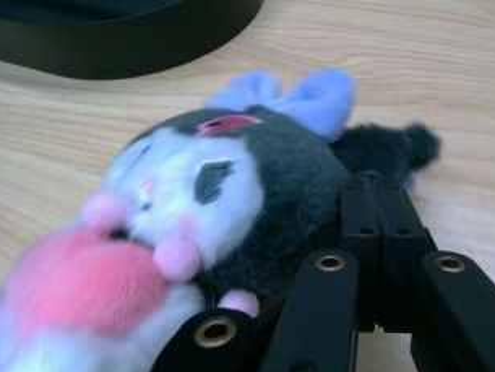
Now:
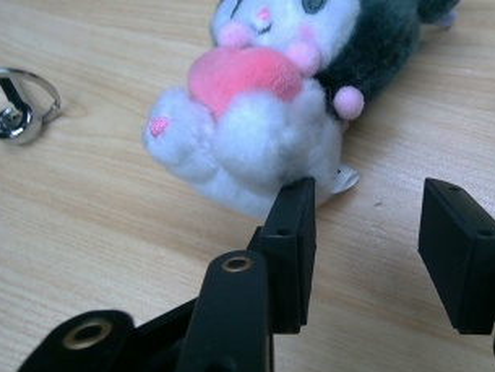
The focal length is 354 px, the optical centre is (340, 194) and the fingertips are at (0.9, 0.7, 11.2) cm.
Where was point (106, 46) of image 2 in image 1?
[10, 174]
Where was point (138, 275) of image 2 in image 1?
out of view
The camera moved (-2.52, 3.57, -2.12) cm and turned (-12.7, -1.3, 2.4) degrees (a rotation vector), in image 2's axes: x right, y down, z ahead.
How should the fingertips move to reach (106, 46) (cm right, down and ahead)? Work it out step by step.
Match in image 1: (10, 174)
Lens distortion: small
Corrected for the turn = (10, 174) rotated by (12.7, 1.3, -2.4) degrees = (12, 108)
Parallax in x = 12 − 106 = -94 px
Pixels from centre = 12 − 340 = -328 px
Depth = (focal length × move right − pixels from centre × move ahead) ÷ parallax = (354 × (-2.52) − (-328) × (-2.12)) ÷ (-94) = (-892.08 − 695.36) ÷ (-94) = -1587.44 ÷ (-94) = 16.9 cm
Right of the camera ≈ -11.3 cm
Down from the camera ≈ -7.2 cm
From the fingertips = (right, down, depth) − fingertips = (-11.3, -7.2, 16.9) − (0.9, 0.7, 11.2) = (-12.2, -7.9, 5.7) cm
Between the fingers? no
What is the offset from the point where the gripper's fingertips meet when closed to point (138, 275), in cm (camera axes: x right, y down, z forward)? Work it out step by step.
Match in image 1: out of view, so can't triangulate
Depth ≈ 12.7 cm
Right of the camera = (x − centre x) × depth ÷ focal length = (138 − 340) × 12.7 ÷ 354 = -7.2 cm
Down from the camera = (y − centre y) × depth ÷ focal length = (275 − 194) × 12.7 ÷ 354 = 2.9 cm
From the fingertips = (right, down, depth) − fingertips = (-7.2, 2.9, 12.7) − (0.9, 0.7, 11.2) = (-8.1, 2.2, 1.5) cm
Between the fingers? no
